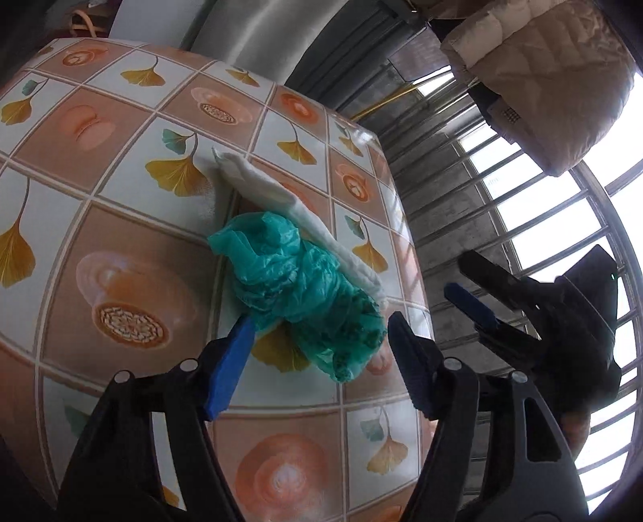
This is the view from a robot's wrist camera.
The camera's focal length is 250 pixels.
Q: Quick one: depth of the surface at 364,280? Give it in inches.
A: 6.0 in
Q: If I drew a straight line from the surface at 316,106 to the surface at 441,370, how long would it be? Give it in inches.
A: 15.5 in
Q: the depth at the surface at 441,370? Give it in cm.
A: 7.1 cm
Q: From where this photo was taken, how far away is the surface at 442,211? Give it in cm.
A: 98.9 cm
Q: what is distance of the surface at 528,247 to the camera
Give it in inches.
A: 26.5 in
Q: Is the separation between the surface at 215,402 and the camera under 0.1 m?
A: Yes
